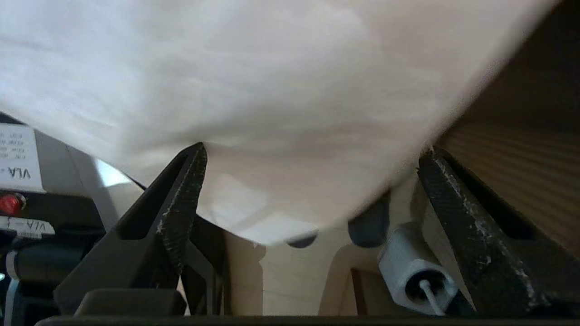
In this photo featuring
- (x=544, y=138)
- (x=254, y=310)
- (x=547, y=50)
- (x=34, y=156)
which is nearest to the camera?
(x=544, y=138)

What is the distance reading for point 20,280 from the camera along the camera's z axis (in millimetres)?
477

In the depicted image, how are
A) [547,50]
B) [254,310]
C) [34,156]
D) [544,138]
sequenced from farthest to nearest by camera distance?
1. [254,310]
2. [547,50]
3. [34,156]
4. [544,138]

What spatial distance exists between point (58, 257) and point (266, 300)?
442mm

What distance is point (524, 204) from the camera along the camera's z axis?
0.30 metres

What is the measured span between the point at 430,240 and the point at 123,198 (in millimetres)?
494

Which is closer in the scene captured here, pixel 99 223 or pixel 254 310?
pixel 99 223

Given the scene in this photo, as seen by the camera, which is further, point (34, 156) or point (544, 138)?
point (34, 156)

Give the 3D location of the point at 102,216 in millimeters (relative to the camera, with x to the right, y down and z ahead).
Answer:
(-273, 75, 419)

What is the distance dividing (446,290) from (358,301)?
163 mm

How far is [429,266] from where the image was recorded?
50.3 cm

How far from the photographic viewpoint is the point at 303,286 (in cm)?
68.7

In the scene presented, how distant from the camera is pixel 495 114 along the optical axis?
1.840ft

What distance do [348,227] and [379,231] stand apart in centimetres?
6.6

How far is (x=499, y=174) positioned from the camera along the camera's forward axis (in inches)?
13.92

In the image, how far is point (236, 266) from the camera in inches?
27.33

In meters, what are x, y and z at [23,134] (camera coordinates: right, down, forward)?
(-0.367, -0.041, 0.397)

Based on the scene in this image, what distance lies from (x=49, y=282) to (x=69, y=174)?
0.21m

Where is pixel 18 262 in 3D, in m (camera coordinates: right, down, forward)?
(-0.440, 0.159, 0.468)

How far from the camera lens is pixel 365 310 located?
0.56m

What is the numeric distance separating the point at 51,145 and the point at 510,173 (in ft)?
1.92

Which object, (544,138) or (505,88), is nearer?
(544,138)

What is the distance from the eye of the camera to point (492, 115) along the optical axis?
0.56 metres
